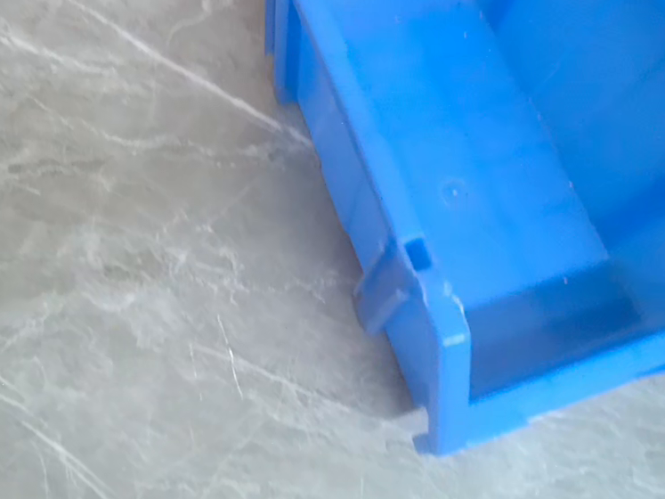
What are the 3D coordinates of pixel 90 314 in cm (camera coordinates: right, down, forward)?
(-13.5, 3.4, 31.4)

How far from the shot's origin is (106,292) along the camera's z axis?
1.044 feet

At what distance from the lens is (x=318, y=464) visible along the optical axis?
308mm

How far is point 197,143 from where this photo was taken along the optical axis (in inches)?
13.76

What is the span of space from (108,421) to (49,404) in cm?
3.3

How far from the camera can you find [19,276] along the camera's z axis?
1.032 ft

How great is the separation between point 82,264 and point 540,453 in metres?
0.259

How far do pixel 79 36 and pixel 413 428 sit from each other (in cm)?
29.6

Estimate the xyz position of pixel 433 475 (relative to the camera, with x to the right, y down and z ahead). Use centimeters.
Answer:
(4.7, 10.5, 31.5)

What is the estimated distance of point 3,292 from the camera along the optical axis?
1.020 ft

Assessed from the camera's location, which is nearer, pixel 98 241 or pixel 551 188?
pixel 98 241

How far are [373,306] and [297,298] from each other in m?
0.060

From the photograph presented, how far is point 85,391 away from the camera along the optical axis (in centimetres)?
30.3

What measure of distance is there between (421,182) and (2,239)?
0.244 m

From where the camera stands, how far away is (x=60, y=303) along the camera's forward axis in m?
0.313

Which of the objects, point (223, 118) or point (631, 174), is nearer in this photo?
point (631, 174)

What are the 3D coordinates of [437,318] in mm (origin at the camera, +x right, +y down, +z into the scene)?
(35, 23, 221)

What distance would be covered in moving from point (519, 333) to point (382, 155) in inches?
5.86

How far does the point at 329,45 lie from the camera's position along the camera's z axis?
24.6 cm

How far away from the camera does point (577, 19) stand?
32.9 cm

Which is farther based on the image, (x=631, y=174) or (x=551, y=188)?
(x=551, y=188)
